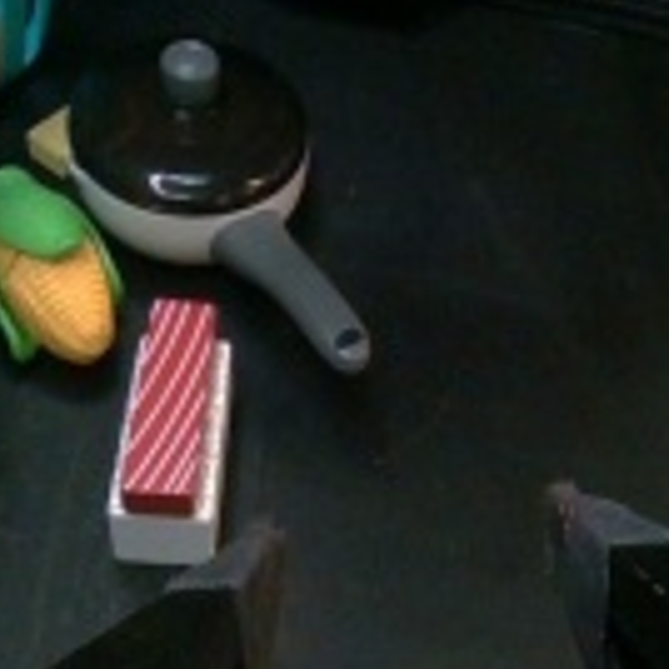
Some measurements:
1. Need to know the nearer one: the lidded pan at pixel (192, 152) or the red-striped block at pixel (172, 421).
The red-striped block
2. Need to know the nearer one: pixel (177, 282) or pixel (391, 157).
Pixel (177, 282)
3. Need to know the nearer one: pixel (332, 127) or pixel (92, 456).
Pixel (92, 456)
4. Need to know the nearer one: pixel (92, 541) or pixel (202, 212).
Pixel (92, 541)
